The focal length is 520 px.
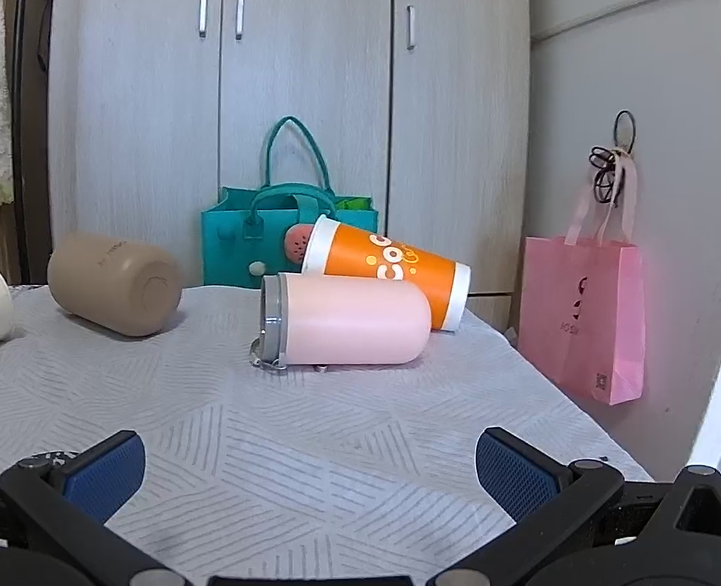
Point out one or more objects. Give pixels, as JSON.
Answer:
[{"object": "orange cup", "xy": [390, 271]}]

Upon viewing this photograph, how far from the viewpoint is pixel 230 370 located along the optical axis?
1.047 ft

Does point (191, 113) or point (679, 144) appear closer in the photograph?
point (679, 144)

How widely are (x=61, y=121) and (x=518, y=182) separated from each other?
99.3cm

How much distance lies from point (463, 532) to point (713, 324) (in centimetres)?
64.1

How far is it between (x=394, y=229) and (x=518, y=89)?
44.4 cm

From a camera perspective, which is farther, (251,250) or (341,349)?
(251,250)

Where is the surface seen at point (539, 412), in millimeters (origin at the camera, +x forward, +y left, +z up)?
(296, -111, -72)

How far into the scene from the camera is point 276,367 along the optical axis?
12.68 inches

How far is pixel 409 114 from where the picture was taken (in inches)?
40.42

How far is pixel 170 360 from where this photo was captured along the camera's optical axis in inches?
12.88

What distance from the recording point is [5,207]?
94.6 cm

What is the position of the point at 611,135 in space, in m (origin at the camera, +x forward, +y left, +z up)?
(0.853, -0.475, 0.297)

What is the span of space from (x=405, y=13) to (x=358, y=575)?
41.43 inches

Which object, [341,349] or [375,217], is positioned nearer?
[341,349]

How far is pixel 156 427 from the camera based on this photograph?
0.802 feet

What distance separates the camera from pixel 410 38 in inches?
38.54

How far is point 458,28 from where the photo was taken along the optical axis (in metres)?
1.000
